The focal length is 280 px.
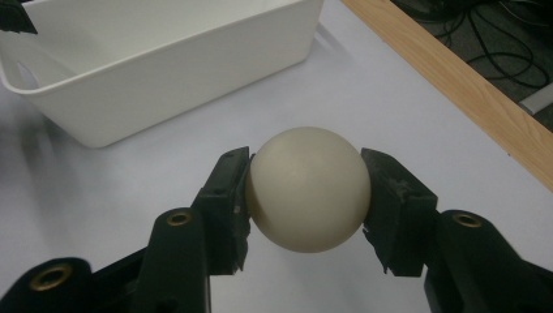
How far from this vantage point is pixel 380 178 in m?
0.083

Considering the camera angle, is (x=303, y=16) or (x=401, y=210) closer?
(x=401, y=210)

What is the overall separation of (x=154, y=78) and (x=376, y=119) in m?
0.232

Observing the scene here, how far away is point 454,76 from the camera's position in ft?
1.266

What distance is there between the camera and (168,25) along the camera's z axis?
30.6 cm

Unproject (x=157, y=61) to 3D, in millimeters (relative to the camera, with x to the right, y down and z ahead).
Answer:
(-94, -75, 224)

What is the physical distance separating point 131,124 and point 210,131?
0.245 feet

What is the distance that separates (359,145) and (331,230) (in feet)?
0.772

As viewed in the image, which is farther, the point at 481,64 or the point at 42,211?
the point at 481,64

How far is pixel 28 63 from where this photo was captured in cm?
24.0

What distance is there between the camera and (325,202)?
0.264ft

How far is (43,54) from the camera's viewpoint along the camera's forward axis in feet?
0.850

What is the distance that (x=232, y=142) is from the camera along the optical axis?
292 millimetres

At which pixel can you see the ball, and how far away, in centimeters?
(307, 189), 8.1 centimeters

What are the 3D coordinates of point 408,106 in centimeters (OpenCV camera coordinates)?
(15.6, -5.9, 33.3)

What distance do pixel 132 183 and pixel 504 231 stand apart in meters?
0.357

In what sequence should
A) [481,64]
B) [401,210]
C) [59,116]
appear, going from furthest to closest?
1. [481,64]
2. [59,116]
3. [401,210]

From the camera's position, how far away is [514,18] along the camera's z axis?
4.802 ft
